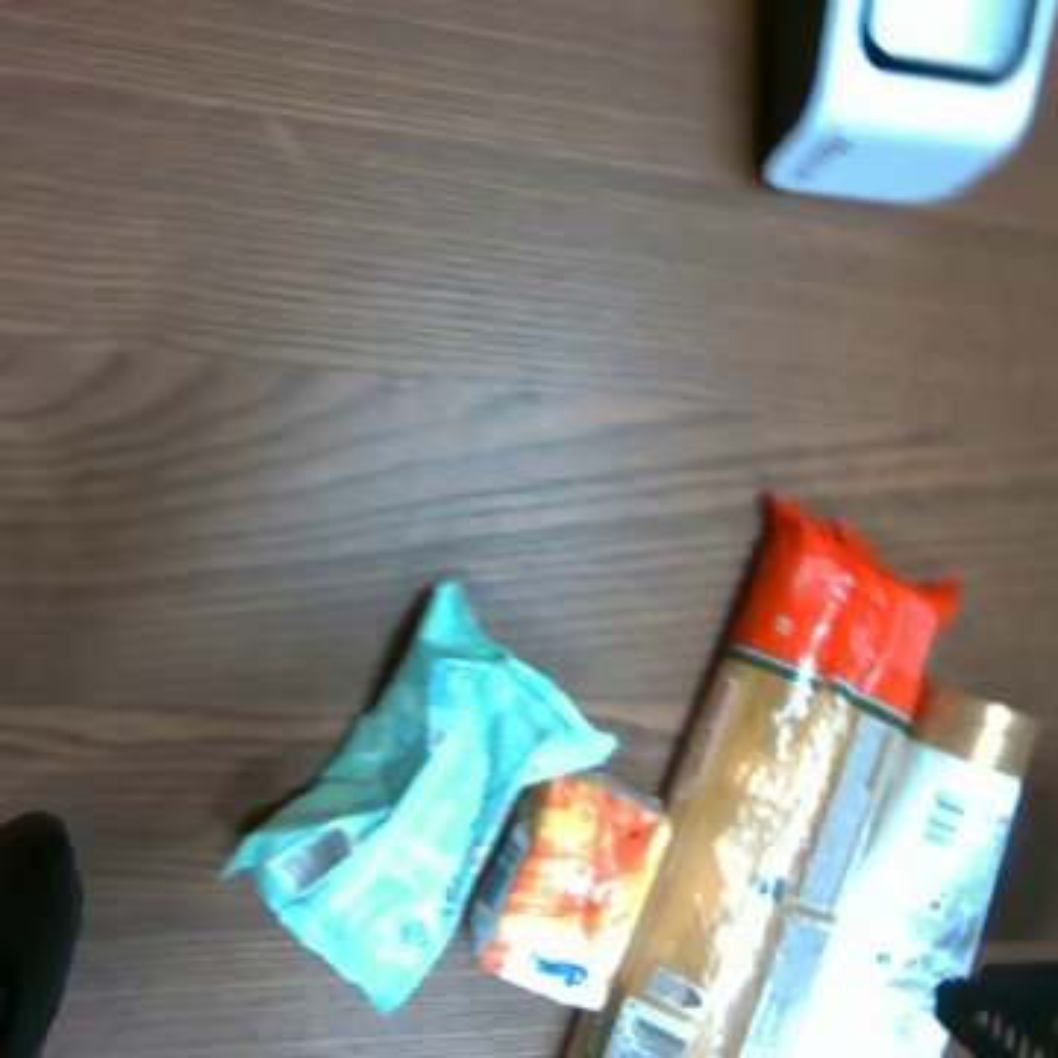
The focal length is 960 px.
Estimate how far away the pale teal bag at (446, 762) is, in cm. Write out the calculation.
True size: about 12.1 cm
Endpoints: (300, 939), (528, 665)
Apparent size = sqrt((528 - 300)^2 + (939 - 665)^2) = 356 px
Depth = focal length * true size / apparent size = 960 * 12.1 / 356 = 32.6 cm
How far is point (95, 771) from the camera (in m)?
0.32
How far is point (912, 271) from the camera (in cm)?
41.2
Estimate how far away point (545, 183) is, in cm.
36.7
